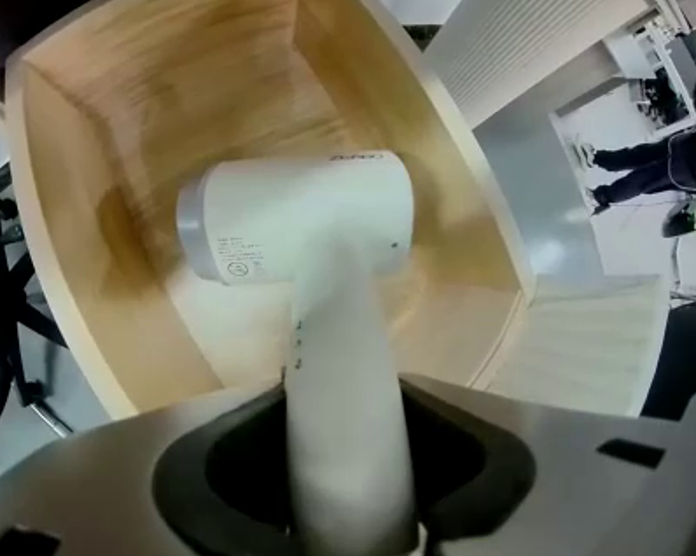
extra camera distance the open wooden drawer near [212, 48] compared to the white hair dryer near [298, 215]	4.2 cm
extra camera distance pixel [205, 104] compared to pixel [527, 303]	3.2 cm
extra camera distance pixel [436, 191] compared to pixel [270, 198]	5.1 cm
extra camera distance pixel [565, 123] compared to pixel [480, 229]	104.0 cm
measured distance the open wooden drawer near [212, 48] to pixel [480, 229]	24.5 cm
